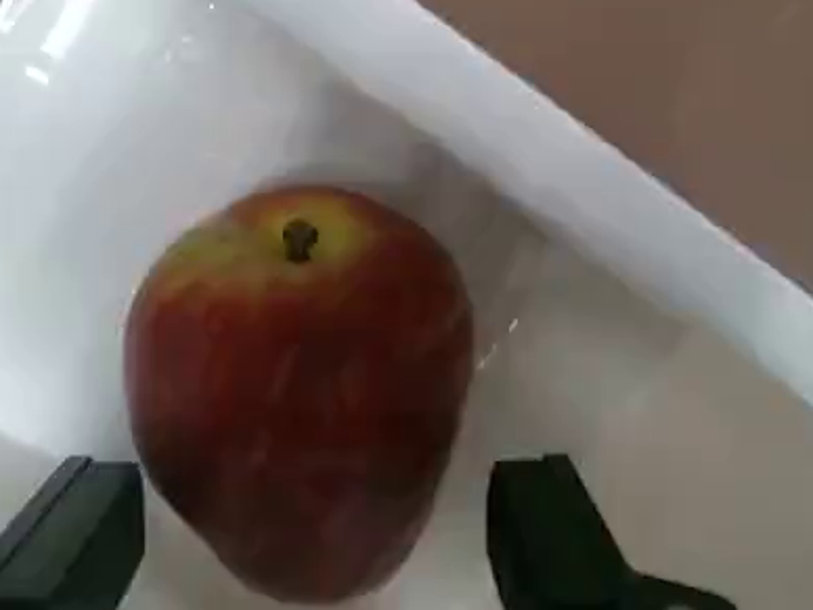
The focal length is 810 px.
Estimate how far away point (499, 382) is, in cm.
22.0
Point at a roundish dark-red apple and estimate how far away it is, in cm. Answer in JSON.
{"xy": [300, 395], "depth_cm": 14.0}
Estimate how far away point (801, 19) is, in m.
0.206
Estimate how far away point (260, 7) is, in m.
0.084
